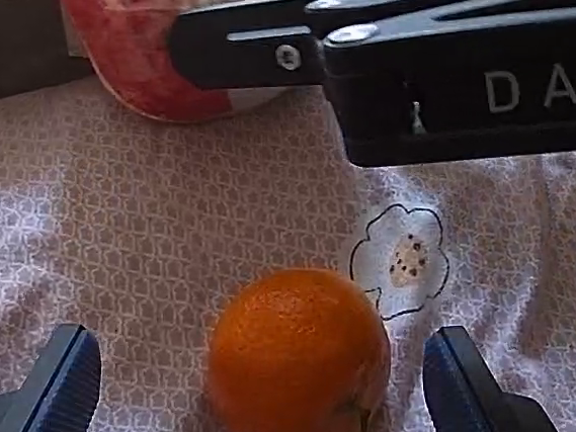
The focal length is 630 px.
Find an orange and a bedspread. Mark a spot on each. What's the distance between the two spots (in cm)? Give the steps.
Orange: pixel (299, 361), depth: about 11.0 cm
Bedspread: pixel (116, 220), depth: about 15.3 cm
Gap across the image: about 4.9 cm
Depth gap = 15.3 - 11.0 = 4.3 cm
Straight-line distance = sqrt(gap across the image^2 + depth gap^2) = sqrt(4.9^2 + 4.3^2) = 6.5 cm
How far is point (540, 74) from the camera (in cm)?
7.6
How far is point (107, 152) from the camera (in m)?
0.167
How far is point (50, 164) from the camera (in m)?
0.162
